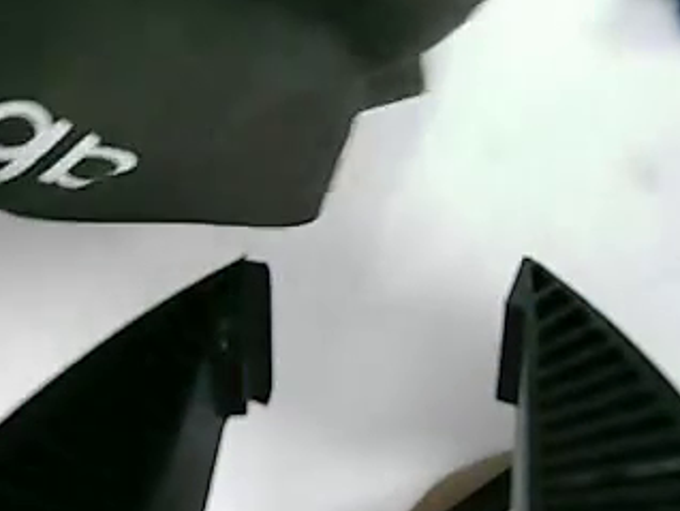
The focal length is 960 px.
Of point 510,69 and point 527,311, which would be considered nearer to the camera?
point 527,311

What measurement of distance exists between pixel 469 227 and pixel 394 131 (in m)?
0.029

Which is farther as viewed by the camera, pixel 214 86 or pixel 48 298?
pixel 48 298

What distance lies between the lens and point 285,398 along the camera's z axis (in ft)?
0.751

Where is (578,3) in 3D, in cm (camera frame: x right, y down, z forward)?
(4.5, -4.7, 17.9)

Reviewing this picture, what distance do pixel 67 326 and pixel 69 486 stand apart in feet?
0.409

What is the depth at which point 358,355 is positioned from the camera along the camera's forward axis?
223 mm

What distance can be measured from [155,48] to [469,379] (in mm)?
125

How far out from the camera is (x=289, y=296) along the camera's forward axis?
0.212 metres

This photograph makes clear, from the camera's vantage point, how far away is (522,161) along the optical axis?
197mm

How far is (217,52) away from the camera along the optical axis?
0.138 meters

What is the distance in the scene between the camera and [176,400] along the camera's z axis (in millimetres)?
105

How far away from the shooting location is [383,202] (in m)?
0.201

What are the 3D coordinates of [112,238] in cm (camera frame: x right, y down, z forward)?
(-4.8, -0.4, 20.1)

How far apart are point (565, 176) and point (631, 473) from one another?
4.45 inches

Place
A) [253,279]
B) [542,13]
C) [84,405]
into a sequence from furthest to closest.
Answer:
[542,13]
[253,279]
[84,405]

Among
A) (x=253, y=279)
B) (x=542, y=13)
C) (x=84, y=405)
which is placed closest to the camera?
(x=84, y=405)

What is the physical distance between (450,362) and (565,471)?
131 mm

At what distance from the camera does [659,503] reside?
0.091 metres

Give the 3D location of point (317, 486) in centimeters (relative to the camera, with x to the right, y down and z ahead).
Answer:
(-0.6, 5.7, 24.6)

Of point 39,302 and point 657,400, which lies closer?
point 657,400

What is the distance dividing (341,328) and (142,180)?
72mm

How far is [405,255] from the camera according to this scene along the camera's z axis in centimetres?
20.9
